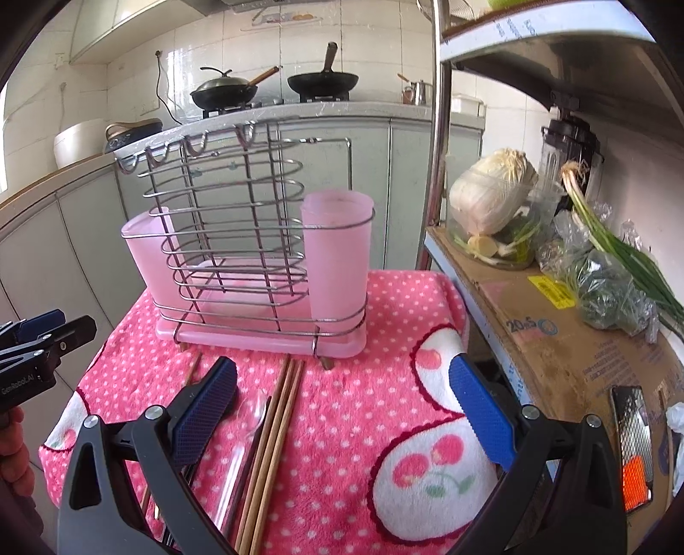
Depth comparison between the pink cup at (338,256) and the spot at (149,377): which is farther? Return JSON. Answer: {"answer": "spot at (149,377)"}
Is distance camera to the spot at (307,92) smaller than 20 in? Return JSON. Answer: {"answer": false}
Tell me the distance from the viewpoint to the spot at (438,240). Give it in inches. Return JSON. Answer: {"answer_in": 19}
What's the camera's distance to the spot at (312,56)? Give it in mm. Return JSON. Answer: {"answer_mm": 1024}
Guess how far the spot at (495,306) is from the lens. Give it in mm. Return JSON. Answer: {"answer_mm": 309}
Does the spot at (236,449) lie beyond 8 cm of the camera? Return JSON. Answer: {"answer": true}
